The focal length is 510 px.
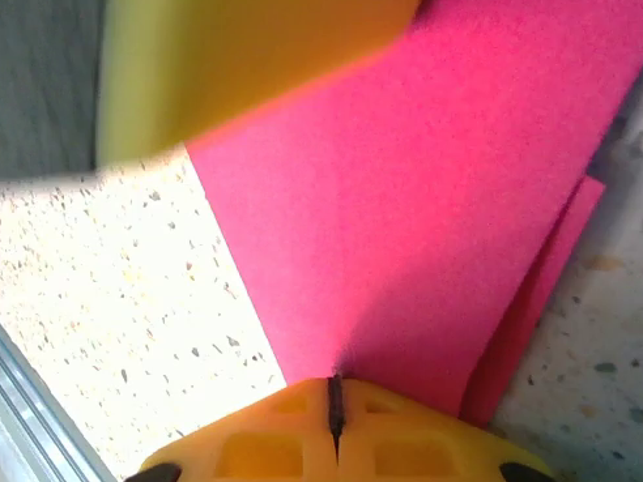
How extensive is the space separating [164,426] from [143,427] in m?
0.016

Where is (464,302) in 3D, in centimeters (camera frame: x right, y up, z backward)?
(2.0, -0.8, -7.0)

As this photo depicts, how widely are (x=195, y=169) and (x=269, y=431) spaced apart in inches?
2.12

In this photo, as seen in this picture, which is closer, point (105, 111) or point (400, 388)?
point (105, 111)

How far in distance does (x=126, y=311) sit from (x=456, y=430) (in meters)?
0.107

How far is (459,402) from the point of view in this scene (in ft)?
0.253

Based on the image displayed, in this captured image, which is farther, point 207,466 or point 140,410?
point 140,410

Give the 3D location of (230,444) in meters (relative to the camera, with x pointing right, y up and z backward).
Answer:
(-0.012, -0.028, -0.071)

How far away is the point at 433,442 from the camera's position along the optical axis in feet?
0.232

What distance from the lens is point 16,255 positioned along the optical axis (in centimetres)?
19.9

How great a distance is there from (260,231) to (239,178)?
0.035ft

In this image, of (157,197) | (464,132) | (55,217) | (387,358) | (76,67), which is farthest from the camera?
(55,217)

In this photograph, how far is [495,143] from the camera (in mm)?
60

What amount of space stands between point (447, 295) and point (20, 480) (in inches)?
13.69

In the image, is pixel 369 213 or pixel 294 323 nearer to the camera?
pixel 369 213

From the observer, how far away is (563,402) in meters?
0.067

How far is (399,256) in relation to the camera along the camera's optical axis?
0.248 ft

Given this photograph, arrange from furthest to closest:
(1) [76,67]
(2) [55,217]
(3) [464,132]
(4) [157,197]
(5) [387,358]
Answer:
(2) [55,217] > (4) [157,197] > (5) [387,358] > (3) [464,132] > (1) [76,67]

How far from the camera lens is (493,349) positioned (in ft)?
0.231

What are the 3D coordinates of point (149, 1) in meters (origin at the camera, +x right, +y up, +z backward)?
(-0.012, 0.016, -0.034)

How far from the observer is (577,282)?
61 mm

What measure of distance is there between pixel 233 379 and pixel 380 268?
0.058 m

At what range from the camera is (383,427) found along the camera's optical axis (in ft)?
0.240
